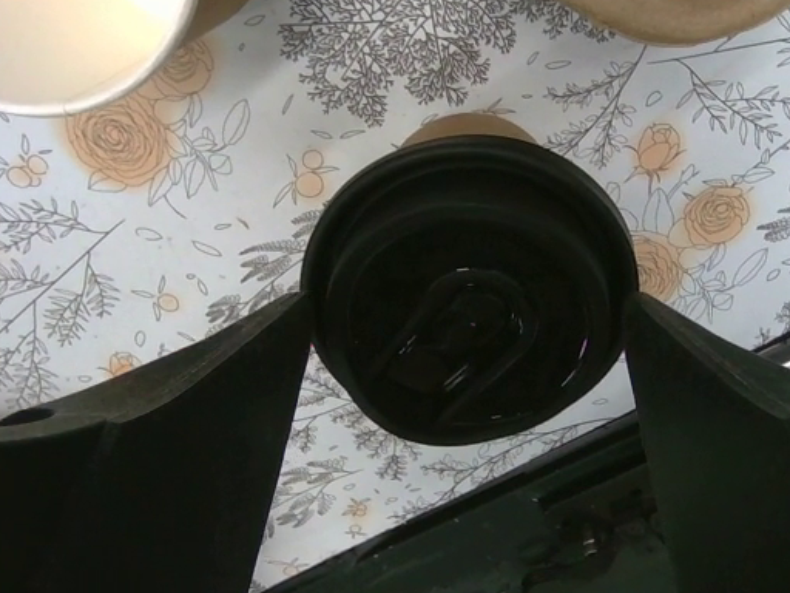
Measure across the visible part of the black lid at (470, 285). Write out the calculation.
Physical span ≈ 8.1 cm
Edges: (439, 141), (503, 434)
Apparent span = √((503 − 439)² + (434 − 141)²) = 300 px
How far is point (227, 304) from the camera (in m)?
0.270
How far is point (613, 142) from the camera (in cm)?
23.8
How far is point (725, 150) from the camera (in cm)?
23.9
